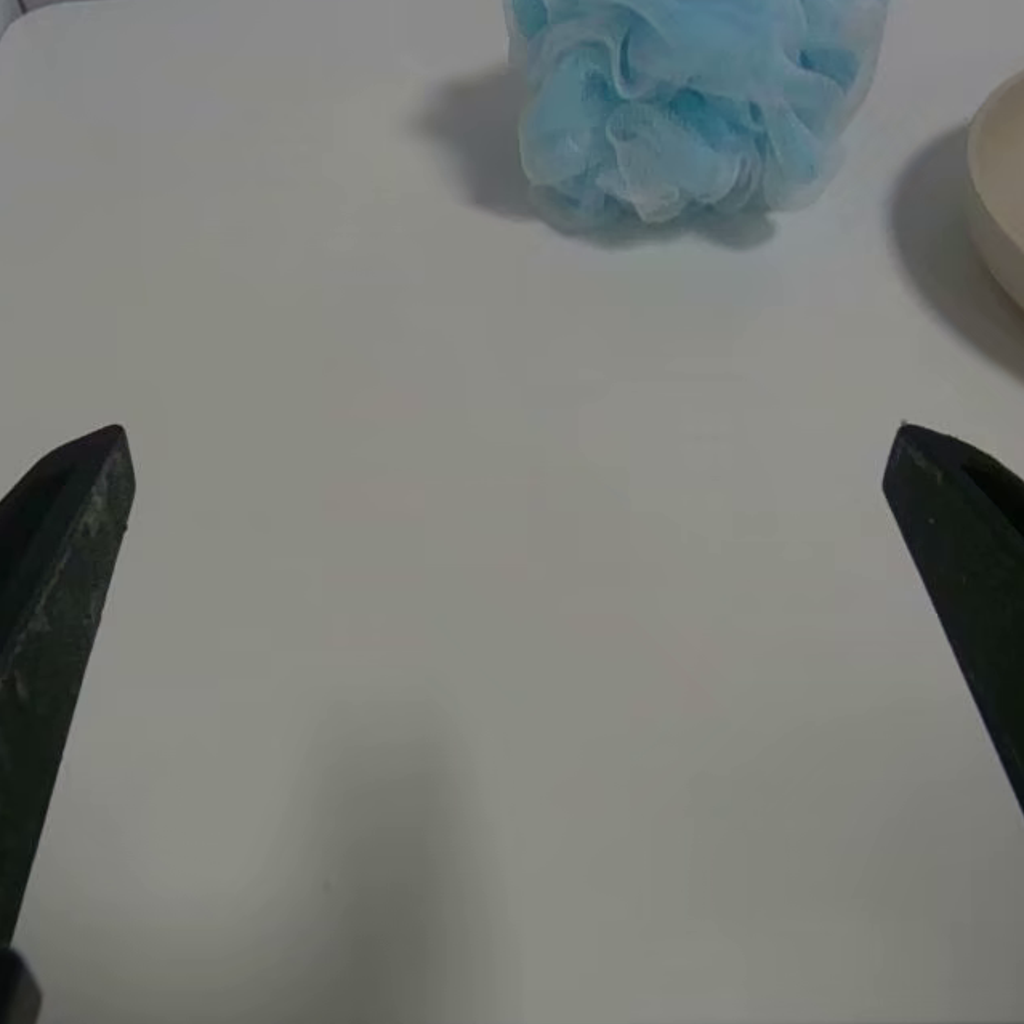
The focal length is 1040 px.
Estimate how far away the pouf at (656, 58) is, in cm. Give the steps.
Real size ≈ 12.2 cm
Endpoints: (514, 69), (882, 42)
Apparent size = √((882 - 514)² + (69 - 42)²) = 369 px
Distance = focal length · real size / apparent size = 1040 · 12.2 / 369 = 34.4 cm
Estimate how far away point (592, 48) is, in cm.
34.4
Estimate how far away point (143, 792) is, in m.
0.26
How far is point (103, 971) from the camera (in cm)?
23.7
